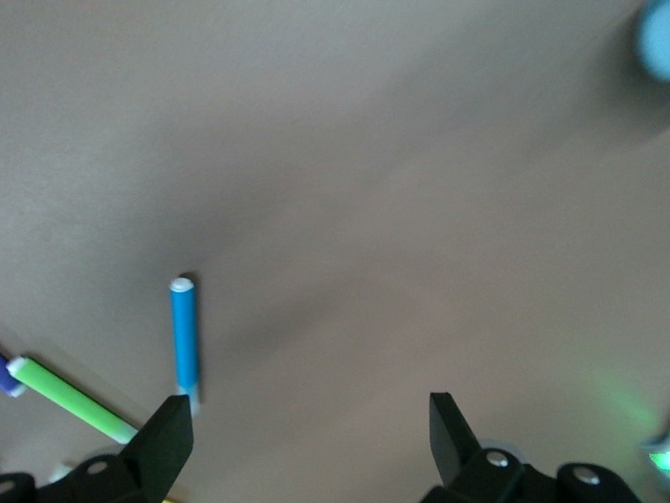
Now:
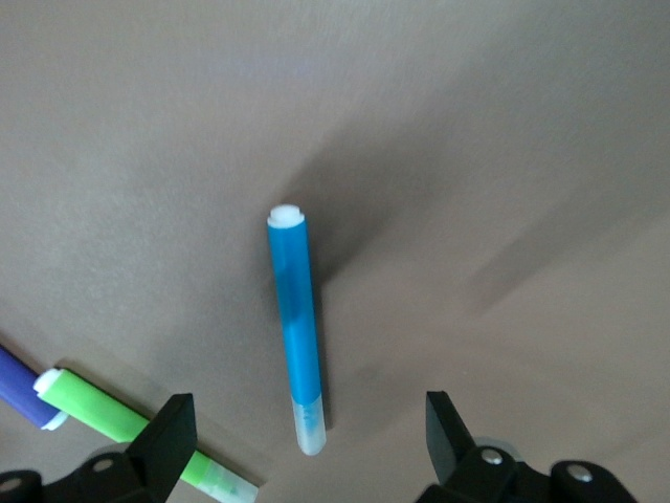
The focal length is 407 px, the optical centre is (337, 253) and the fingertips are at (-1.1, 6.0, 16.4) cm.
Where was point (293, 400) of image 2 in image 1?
[178, 384]
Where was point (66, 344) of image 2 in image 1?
[29, 341]
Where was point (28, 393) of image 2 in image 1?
[2, 372]
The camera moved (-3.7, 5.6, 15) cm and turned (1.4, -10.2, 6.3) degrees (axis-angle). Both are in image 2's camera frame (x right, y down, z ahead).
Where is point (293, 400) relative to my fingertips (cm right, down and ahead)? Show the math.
In image 1: (178, 384)
Lens distortion: small, but there's too little parallax to triangulate reliably
Depth ≈ 20.5 cm
Right of the camera = (x - centre x) * depth / focal length = (293 - 337) * 20.5 / 407 = -2.2 cm
Down from the camera = (y - centre y) * depth / focal length = (400 - 253) * 20.5 / 407 = 7.4 cm
From the fingertips = (right, down, depth) - fingertips = (-2.2, 7.4, 20.5) - (-1.1, 6.0, 16.4) = (-1.1, 1.4, 4.1) cm
Between the fingers? no
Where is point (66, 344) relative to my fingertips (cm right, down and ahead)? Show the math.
In image 1: (29, 341)
Lens distortion: small
Without the rotation = (29, 341) rotated by (-1.4, 10.2, -6.3) degrees = (139, 368)
Shift in x = 139 - 66 = 73 px
Pixels from centre = 139 - 337 = -198 px
Depth = (focal length * move right - pixels from centre * move ahead) / shift = (407 * (-3.7) - (-198) * 15) / 73 = (-1505.9 - (-2970)) / 73 = 1464.1 / 73 = 20.1 cm
Right of the camera ≈ -13.6 cm
Down from the camera ≈ 4.5 cm
From the fingertips = (right, down, depth) - fingertips = (-13.6, 4.5, 20.1) - (-1.1, 6.0, 16.4) = (-12.5, -1.5, 3.7) cm
Between the fingers? no
